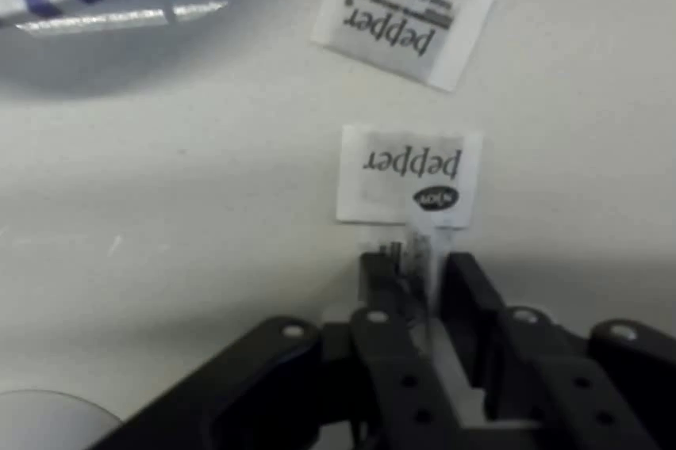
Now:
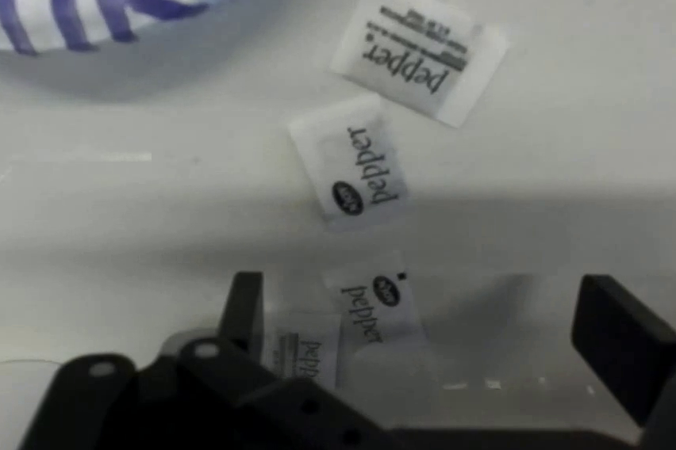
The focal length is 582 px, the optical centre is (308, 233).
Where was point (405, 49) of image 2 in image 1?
[387, 11]
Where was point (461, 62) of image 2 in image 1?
[446, 18]
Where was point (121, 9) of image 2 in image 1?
out of view
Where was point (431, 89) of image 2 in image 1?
[418, 51]
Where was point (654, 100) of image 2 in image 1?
[656, 42]
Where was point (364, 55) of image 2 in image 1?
[345, 22]
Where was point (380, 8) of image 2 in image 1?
out of view
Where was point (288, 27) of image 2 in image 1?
out of view
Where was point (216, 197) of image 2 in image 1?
[205, 190]
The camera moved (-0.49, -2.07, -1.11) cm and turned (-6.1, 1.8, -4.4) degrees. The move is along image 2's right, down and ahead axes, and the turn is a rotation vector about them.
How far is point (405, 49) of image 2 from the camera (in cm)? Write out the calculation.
In image 1: (387, 11)
Lens distortion: small
With the camera's turn undone = (387, 11) rotated by (6.1, -1.8, 4.4) degrees = (392, -56)
Shift in y = -56 - 49 = -105 px
Pixels from centre = -56 - 233 = -289 px
Depth = (focal length * move down - pixels from centre * move ahead) / shift = (582 * (-2.07) - (-289) * (-1.11)) / (-105) = (-1204.74 - 320.79) / (-105) = -1525.53 / (-105) = 14.5 cm
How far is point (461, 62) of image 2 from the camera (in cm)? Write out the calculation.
In image 1: (446, 18)
Lens distortion: small
With the camera's turn undone = (446, 18) rotated by (6.1, -1.8, 4.4) degrees = (452, -42)
Shift in y = -42 - 62 = -104 px
Pixels from centre = -42 - 233 = -275 px
Depth = (focal length * move down - pixels from centre * move ahead) / shift = (582 * (-2.07) - (-275) * (-1.11)) / (-104) = (-1204.74 - 305.25) / (-104) = -1509.99 / (-104) = 14.5 cm
